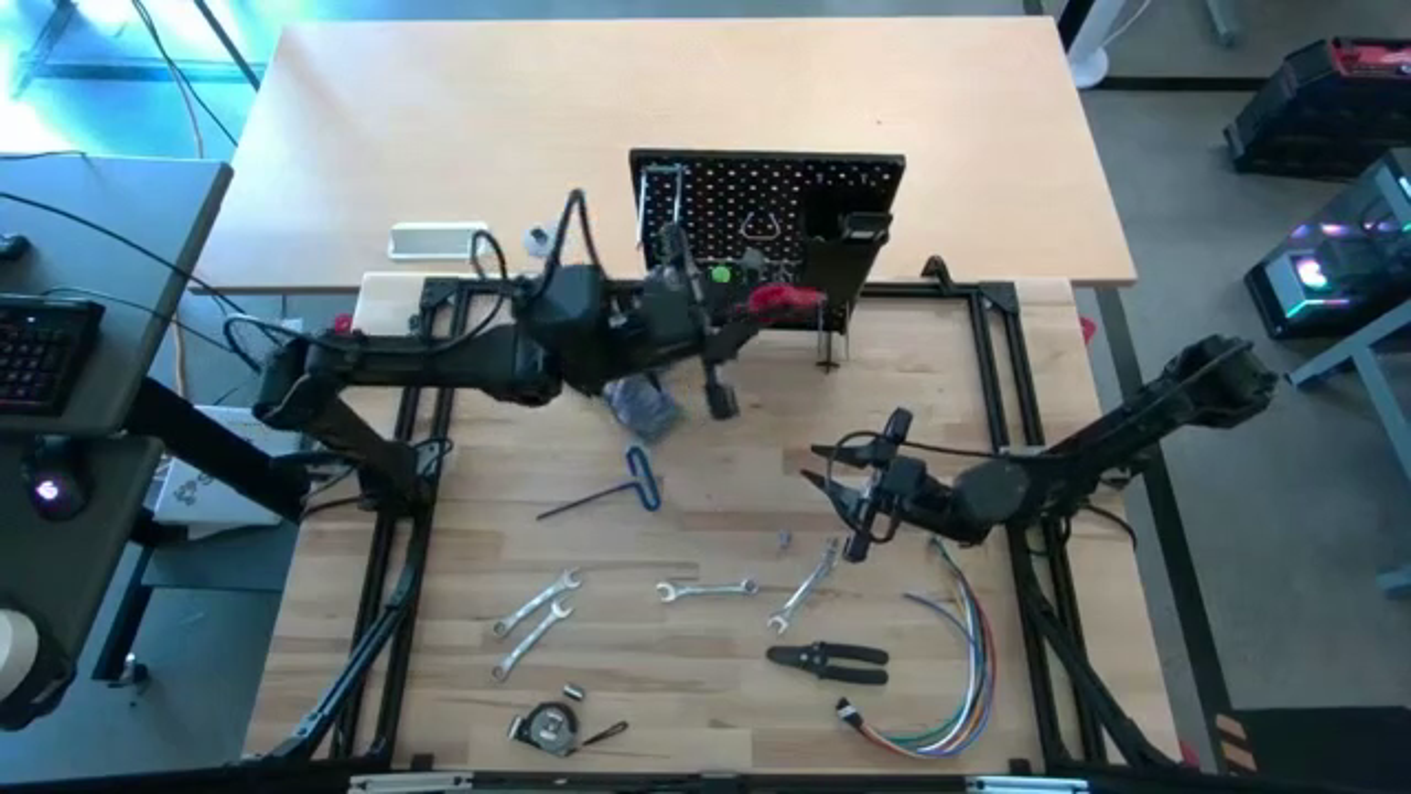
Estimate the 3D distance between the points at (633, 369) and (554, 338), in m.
0.090
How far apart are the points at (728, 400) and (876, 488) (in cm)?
26.4
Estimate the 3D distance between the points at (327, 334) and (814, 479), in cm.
51.9
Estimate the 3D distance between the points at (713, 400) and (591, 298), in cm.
13.5
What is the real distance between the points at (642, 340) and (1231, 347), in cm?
59.4
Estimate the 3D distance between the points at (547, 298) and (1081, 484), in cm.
69.6
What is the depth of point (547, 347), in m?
0.618
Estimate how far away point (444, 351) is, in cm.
65.0
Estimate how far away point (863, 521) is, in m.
0.787
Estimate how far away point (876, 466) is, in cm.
80.6
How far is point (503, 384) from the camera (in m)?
0.646
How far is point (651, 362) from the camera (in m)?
0.637
